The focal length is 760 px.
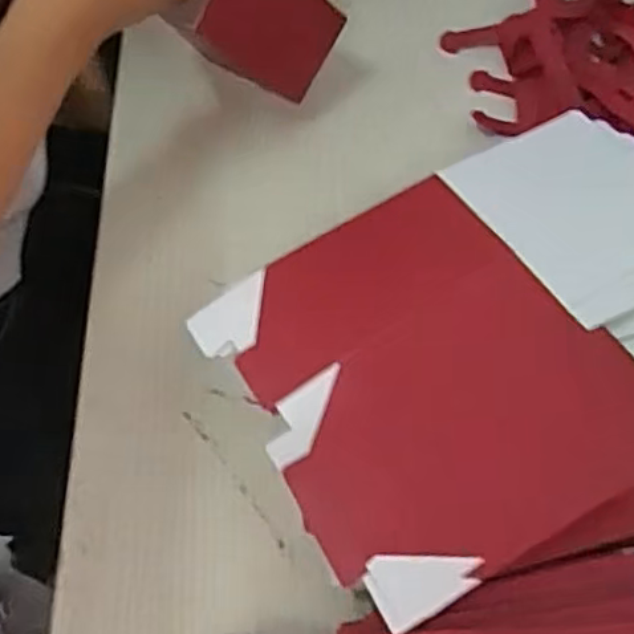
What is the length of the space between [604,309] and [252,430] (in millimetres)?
183

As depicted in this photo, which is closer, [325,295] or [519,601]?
[519,601]

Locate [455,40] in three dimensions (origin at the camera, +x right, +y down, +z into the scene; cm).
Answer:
(10.3, -20.6, 54.9)

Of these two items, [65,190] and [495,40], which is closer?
[495,40]

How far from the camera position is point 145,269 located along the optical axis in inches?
18.24

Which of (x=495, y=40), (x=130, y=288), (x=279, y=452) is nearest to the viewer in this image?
(x=279, y=452)

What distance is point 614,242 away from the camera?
0.378m

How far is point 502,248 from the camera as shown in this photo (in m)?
0.367

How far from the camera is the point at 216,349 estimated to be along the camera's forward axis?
35.5 cm

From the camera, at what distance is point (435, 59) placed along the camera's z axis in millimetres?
545

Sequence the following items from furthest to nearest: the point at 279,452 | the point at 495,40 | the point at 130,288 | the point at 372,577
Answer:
the point at 495,40 > the point at 130,288 > the point at 279,452 > the point at 372,577

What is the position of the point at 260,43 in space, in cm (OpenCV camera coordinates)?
(-3.5, -16.7, 45.3)

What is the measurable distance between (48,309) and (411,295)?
337 mm

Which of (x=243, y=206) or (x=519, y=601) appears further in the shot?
(x=243, y=206)

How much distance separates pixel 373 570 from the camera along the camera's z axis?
11.77 inches

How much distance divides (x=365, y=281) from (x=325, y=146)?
7.76 inches

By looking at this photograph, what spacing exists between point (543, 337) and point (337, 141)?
0.791 feet

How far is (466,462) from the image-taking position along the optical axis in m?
0.319

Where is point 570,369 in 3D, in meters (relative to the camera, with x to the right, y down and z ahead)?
(0.114, 0.023, 0.340)

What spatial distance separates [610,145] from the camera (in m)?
0.414

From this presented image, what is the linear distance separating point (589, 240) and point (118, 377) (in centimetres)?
25.7

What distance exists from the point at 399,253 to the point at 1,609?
3.168 feet

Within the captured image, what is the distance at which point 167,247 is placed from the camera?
0.473 meters
